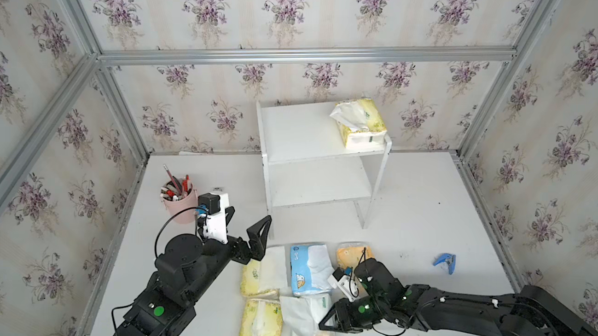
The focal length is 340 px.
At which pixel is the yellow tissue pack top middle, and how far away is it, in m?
(261, 328), 0.790 m
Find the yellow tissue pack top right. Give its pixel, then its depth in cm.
(360, 124), 76.9 cm
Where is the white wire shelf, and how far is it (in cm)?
(307, 162), 76.2 cm
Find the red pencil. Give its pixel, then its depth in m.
(177, 183), 0.996 m
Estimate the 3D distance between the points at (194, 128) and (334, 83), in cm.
50.3
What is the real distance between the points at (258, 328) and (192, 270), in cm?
36.0
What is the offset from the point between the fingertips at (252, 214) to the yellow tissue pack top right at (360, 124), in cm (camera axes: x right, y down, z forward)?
23.8, -20.0, 7.5
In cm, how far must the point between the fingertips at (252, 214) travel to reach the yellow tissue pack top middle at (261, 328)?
29.4
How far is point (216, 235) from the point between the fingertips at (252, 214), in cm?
10.6
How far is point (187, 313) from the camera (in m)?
0.521
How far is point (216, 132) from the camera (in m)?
1.191
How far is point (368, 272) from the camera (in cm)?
69.2
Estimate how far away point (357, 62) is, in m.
1.022
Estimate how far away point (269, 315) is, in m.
0.805
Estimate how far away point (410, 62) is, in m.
1.022
